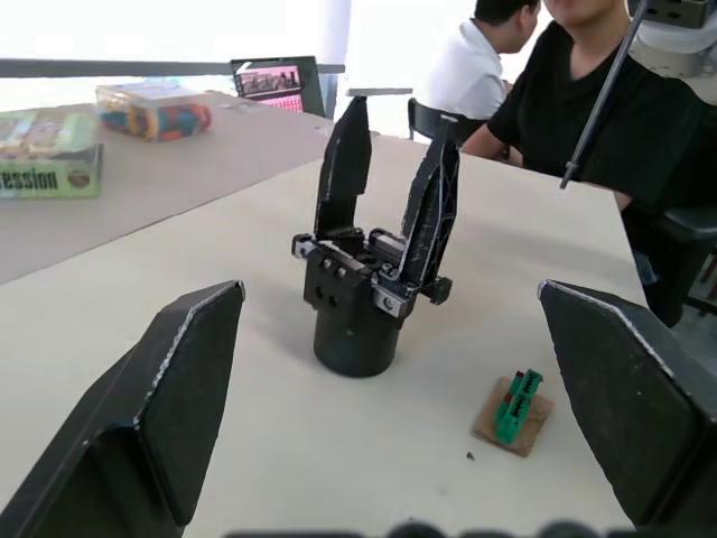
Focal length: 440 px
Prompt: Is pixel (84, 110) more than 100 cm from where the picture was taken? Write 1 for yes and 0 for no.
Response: 0

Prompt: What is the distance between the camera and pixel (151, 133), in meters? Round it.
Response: 0.55 m

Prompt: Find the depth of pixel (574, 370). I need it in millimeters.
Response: 87 mm

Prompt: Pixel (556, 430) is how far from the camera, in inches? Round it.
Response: 9 in

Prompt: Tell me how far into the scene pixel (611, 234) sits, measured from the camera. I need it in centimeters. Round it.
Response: 51 cm

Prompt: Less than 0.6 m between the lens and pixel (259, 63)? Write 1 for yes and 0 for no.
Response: 0

